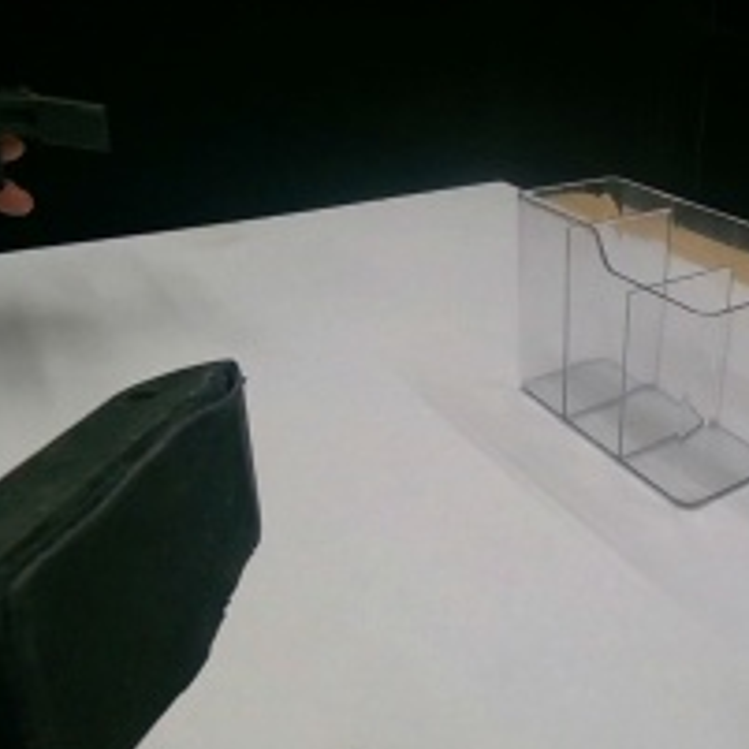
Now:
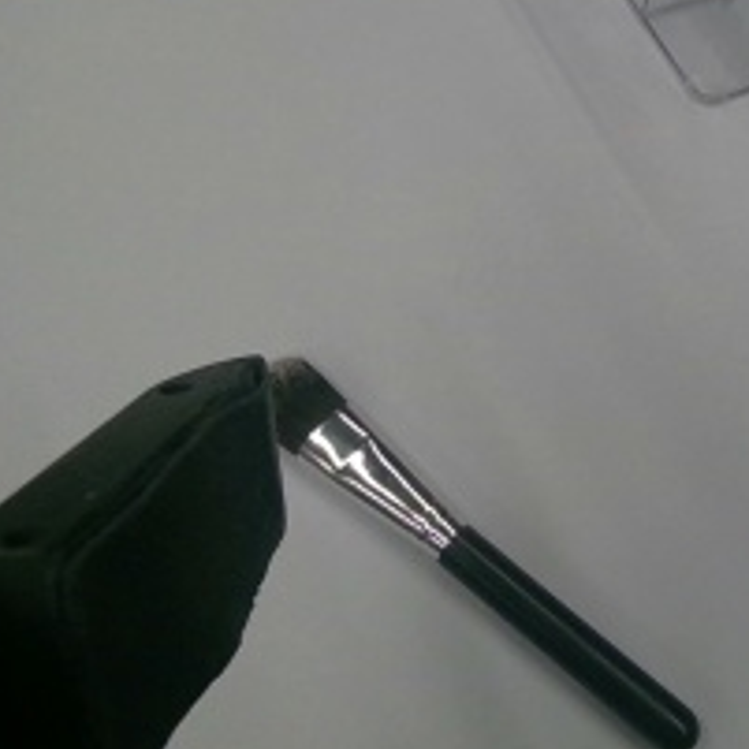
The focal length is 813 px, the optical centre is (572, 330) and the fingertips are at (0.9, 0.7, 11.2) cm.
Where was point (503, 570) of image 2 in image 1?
out of view
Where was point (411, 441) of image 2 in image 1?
out of view
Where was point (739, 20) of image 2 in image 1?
[696, 450]
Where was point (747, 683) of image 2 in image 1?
out of view
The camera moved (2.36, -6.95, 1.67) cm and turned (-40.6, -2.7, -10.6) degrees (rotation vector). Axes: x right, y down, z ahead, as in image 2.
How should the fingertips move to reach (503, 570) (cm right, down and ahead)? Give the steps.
In image 1: out of view, so can't triangulate
Depth by eye: about 20.1 cm
Right of the camera = (x - centre x) * depth / focal length = (503 - 572) * 20.1 / 813 = -1.7 cm
Down from the camera = (y - centre y) * depth / focal length = (570 - 330) * 20.1 / 813 = 5.9 cm
Offset = (right, down, depth) - fingertips = (-1.7, 5.9, 20.1) - (0.9, 0.7, 11.2) = (-2.6, 5.2, 8.9) cm
Between the fingers? no
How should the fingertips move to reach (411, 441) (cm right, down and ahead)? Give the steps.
In image 1: out of view, so can't triangulate
Depth by eye: about 21.9 cm
Right of the camera = (x - centre x) * depth / focal length = (411 - 572) * 21.9 / 813 = -4.3 cm
Down from the camera = (y - centre y) * depth / focal length = (441 - 330) * 21.9 / 813 = 3.0 cm
Offset = (right, down, depth) - fingertips = (-4.3, 3.0, 21.9) - (0.9, 0.7, 11.2) = (-5.2, 2.3, 10.7) cm
Between the fingers? no
